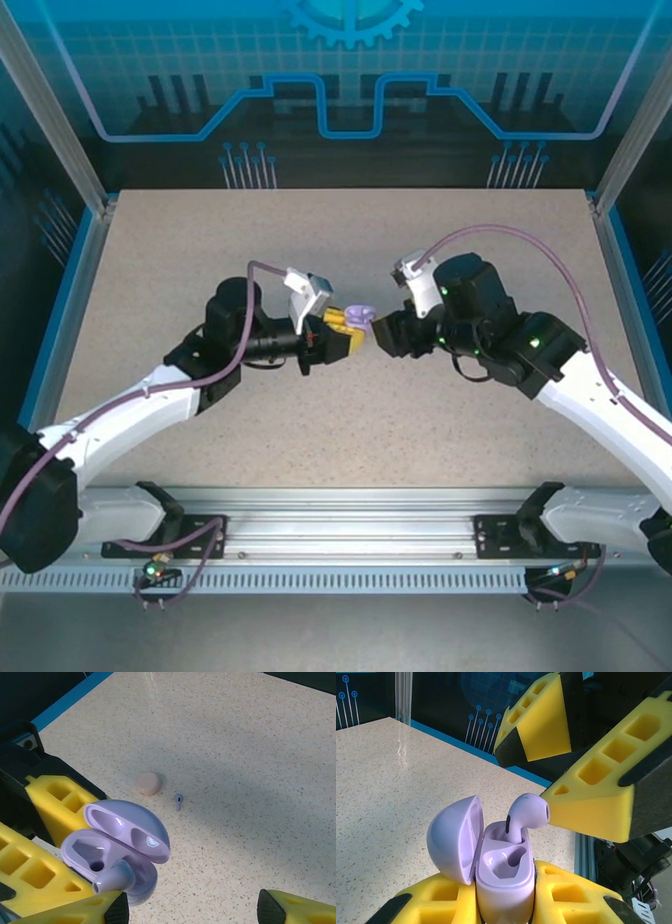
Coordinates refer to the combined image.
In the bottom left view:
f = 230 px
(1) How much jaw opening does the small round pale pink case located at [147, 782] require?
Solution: Somewhere near 5.0 cm.
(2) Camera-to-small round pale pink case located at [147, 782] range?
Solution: I'd say 43.7 cm.
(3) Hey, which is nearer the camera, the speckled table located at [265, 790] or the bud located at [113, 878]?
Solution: Going with the bud.
